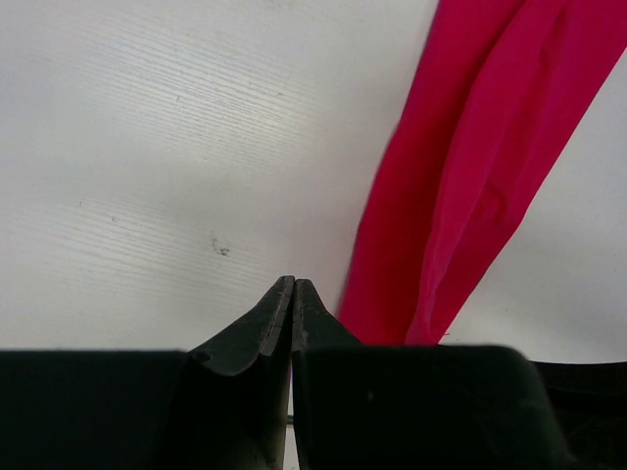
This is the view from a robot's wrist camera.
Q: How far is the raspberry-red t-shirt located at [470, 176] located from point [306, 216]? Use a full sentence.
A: The segment joining the raspberry-red t-shirt located at [470, 176] and point [306, 216] has a length of 0.149 meters.
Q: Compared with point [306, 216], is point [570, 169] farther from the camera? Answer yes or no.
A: Yes
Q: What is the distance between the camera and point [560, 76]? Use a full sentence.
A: Point [560, 76] has a depth from the camera of 0.340 meters.
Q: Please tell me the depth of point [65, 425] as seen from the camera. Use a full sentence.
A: The z-distance from the camera to point [65, 425] is 0.030 meters.
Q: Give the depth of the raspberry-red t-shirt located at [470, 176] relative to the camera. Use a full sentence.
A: Judging by eye, the raspberry-red t-shirt located at [470, 176] is 0.334 meters from the camera.
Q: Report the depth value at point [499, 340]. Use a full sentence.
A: Judging by eye, point [499, 340] is 0.395 meters from the camera.
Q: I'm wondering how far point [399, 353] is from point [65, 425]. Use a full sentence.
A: Between point [65, 425] and point [399, 353], the distance is 0.029 meters.
